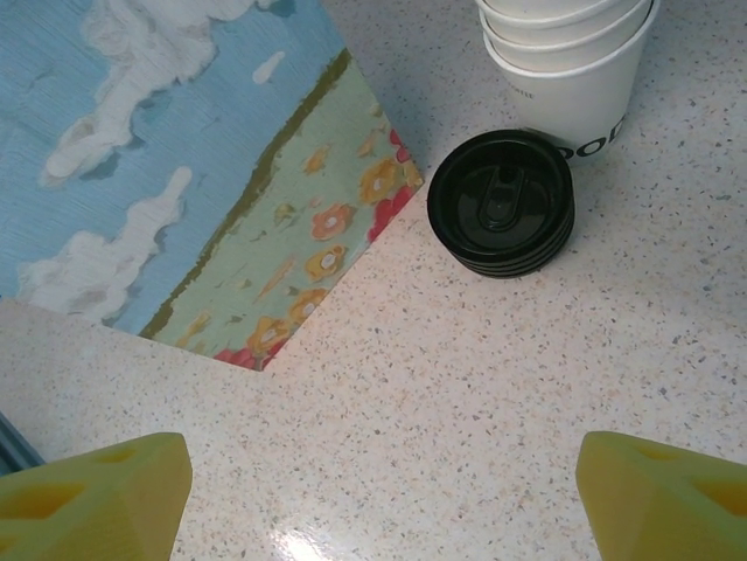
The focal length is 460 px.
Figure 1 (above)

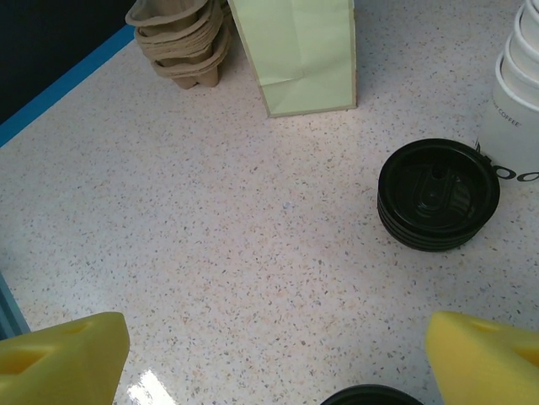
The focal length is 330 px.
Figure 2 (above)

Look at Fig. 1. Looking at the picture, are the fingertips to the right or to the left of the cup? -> left
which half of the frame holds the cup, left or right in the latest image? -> right
